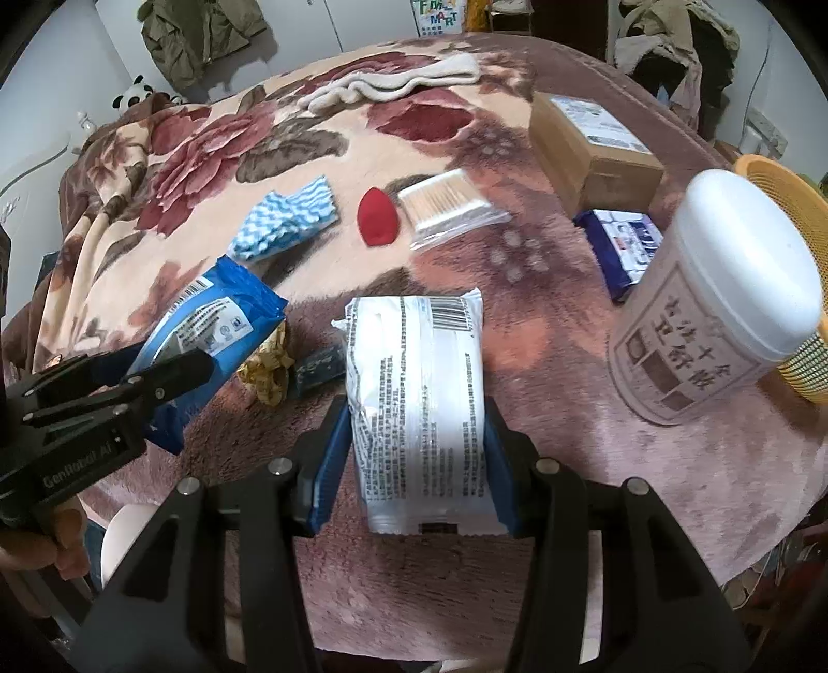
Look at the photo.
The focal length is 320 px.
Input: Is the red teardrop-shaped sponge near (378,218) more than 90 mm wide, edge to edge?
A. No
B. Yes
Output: A
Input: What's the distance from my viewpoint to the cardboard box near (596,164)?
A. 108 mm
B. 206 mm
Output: B
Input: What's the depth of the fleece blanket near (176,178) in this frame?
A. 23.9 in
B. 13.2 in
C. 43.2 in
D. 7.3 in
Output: A
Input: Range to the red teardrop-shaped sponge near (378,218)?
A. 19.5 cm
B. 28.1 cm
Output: B
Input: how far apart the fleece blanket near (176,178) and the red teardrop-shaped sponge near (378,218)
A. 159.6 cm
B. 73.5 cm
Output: B
